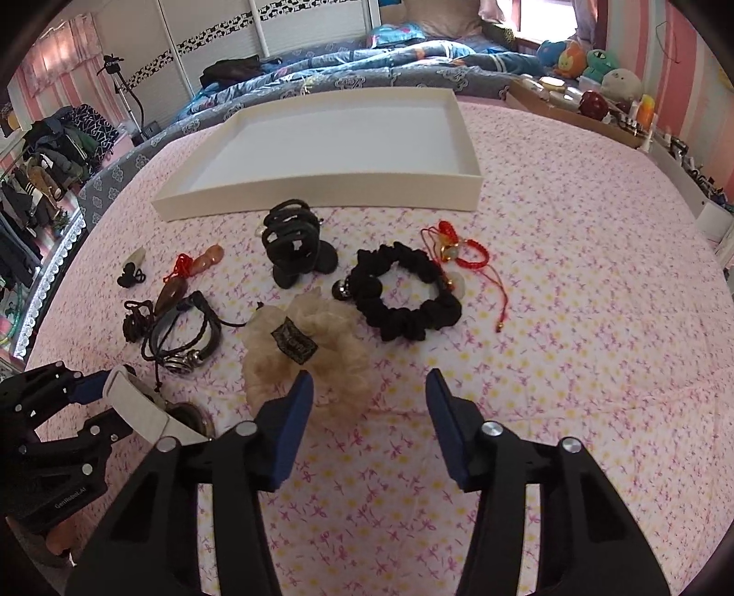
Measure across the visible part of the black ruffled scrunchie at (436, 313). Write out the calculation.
Actual size: about 6.5 cm
Opposite edges: (357, 254), (439, 328)
Apparent size = sqrt((439 - 357)^2 + (328 - 254)^2) = 110 px
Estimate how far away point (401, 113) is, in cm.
31.9
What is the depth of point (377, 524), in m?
0.106
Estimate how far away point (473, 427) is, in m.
0.076
